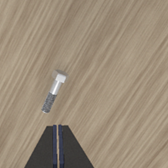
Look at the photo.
Quick check: how far is point (25, 129) from the bolt at (54, 89)?
[1] 0.25 metres
[2] 0.15 metres
[3] 0.05 metres
[4] 0.09 metres
3
the depth at point (54, 118)?
[1] 0.29 metres
[2] 0.21 metres
[3] 0.15 metres
[4] 0.10 metres
2
distance from camera to the bolt at (54, 89)?
[1] 0.18 metres
[2] 0.08 metres
1
